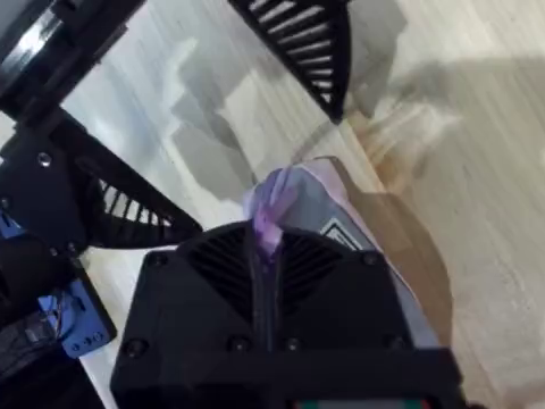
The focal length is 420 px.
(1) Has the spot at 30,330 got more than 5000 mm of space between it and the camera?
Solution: no
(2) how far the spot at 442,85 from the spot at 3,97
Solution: 224 mm
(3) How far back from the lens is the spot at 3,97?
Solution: 151 mm
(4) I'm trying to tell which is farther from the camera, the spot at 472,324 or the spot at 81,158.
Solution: the spot at 472,324
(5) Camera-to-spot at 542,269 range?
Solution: 247 mm
